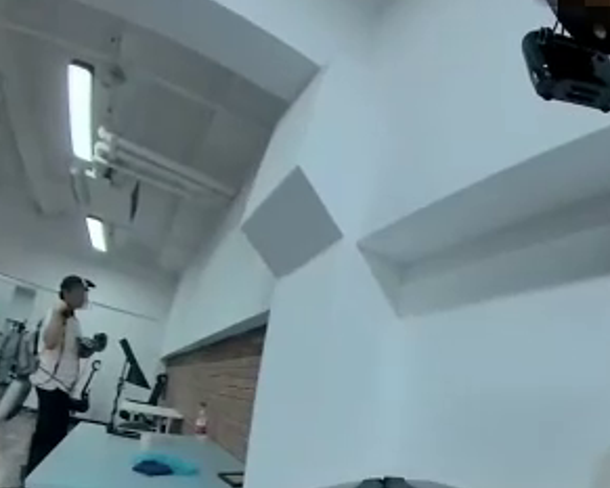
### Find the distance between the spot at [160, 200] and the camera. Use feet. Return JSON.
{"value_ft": 12.7}

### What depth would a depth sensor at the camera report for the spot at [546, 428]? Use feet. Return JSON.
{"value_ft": 1.1}

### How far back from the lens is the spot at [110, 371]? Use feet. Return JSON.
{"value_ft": 15.1}

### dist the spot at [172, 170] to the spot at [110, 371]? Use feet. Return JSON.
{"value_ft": 12.1}

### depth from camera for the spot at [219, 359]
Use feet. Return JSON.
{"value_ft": 7.0}

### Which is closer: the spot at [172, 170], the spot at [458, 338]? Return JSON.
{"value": "spot at [458, 338]"}

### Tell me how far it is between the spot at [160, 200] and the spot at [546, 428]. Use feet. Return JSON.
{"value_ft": 13.8}

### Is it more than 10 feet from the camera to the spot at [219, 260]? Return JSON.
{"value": false}

